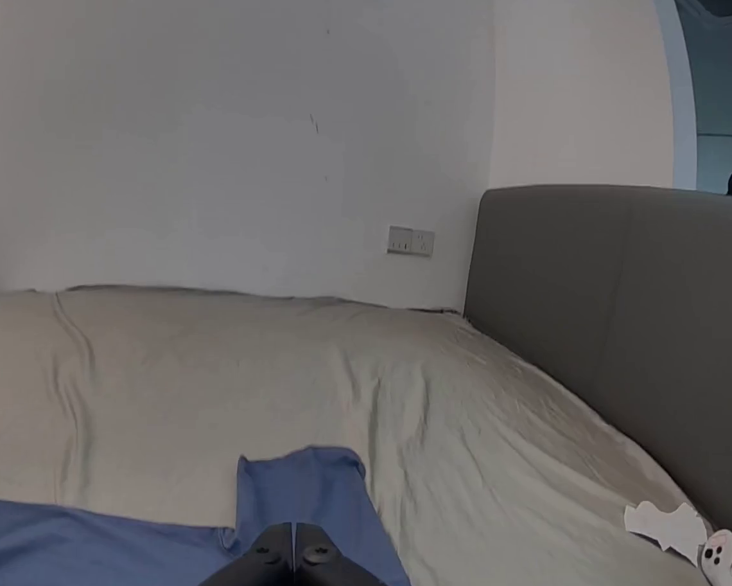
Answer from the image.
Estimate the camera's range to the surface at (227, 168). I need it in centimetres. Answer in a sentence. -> The depth of the surface at (227, 168) is 121.0 cm.
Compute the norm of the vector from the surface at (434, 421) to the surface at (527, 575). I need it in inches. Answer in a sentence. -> The segment joining the surface at (434, 421) and the surface at (527, 575) has a length of 12.4 in.
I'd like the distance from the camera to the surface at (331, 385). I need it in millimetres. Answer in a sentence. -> The camera sees the surface at (331, 385) at a depth of 655 mm.
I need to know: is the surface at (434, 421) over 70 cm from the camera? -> Nope
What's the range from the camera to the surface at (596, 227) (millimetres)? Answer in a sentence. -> Looking through the camera, the surface at (596, 227) is about 755 mm away.
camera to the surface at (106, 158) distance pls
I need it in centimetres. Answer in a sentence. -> The surface at (106, 158) sits 109.7 cm from the camera.
